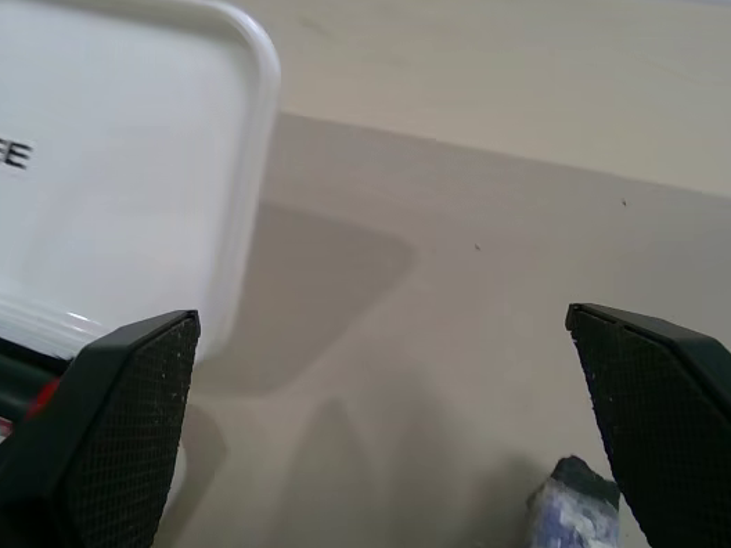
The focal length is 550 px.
Is pixel (118, 216) more than 9 centimetres from where the picture was taken? Reply YES or NO.
=> YES.
What's the distance from my viewpoint to pixel (38, 353), in centimeters?
=> ~12.8 centimetres.
Please tell me the depth of pixel (155, 255) as seen from the camera. Measure in centimeters.
=> ~13.4 centimetres.
